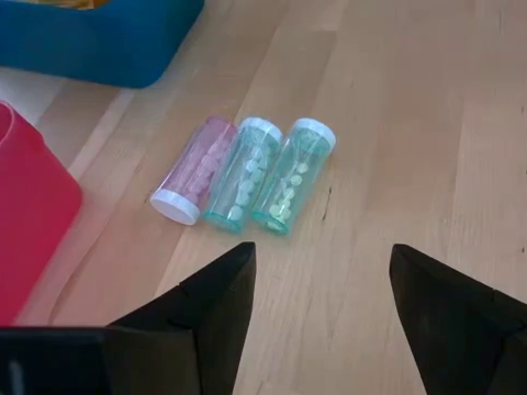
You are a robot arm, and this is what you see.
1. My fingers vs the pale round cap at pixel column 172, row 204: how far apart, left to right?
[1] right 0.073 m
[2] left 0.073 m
[2] left 0.073 m
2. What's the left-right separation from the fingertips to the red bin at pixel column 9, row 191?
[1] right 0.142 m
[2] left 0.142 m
[2] left 0.142 m
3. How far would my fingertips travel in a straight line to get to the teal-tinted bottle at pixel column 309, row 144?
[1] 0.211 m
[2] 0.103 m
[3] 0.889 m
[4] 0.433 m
[2] 0.103 m
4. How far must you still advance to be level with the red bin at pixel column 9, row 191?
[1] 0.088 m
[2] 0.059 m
[2] 0.059 m
